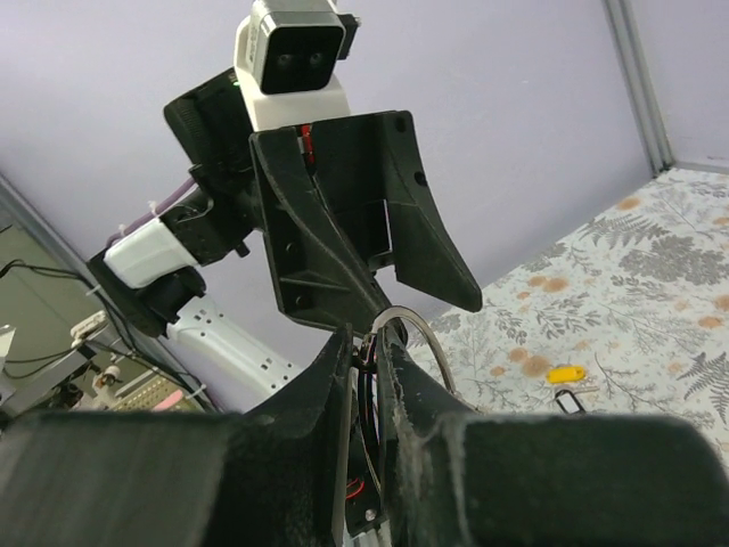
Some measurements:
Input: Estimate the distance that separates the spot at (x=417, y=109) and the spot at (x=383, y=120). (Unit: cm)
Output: I get 56.9 cm.
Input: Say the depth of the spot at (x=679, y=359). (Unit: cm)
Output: It's about 50.6 cm away.
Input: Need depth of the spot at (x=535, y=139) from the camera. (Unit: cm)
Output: It's 82.8 cm away.
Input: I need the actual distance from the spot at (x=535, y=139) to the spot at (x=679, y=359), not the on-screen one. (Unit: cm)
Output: I'd say 47.9 cm.
